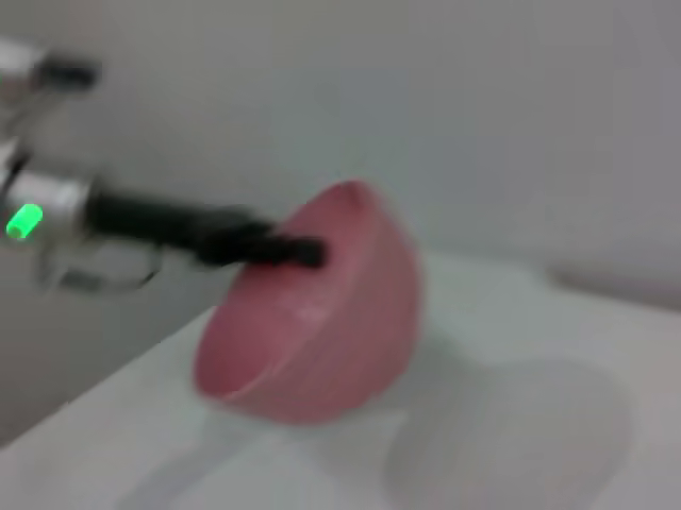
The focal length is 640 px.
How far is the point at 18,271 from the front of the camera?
42.22 inches

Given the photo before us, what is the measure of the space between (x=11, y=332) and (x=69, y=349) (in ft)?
0.325

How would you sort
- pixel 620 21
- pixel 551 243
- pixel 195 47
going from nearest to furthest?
pixel 620 21, pixel 551 243, pixel 195 47

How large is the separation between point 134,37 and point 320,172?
30.8 cm

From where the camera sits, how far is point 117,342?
119.1cm

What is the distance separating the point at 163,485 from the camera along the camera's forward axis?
0.515 m

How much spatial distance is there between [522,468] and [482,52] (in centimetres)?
28.0

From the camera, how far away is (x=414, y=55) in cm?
50.7

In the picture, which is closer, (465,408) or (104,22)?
(465,408)

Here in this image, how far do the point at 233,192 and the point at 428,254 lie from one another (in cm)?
34.5

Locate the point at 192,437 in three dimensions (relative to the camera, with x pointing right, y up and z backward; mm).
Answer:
(-135, -157, -563)

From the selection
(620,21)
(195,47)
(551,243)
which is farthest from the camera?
(195,47)

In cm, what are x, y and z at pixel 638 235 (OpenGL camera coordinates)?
(20.7, 1.5, -46.2)

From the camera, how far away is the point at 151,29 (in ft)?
2.532

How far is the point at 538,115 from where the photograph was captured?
1.506 ft

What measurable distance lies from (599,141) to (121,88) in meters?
0.712

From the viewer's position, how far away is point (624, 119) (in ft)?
1.356

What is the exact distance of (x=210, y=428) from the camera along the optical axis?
0.563m

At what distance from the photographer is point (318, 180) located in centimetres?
73.4

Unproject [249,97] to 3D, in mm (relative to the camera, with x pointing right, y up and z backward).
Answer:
(-109, 177, -718)

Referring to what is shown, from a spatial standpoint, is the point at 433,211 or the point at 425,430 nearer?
the point at 425,430

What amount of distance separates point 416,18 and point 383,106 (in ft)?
0.335

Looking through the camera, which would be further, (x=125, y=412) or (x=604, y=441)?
(x=125, y=412)
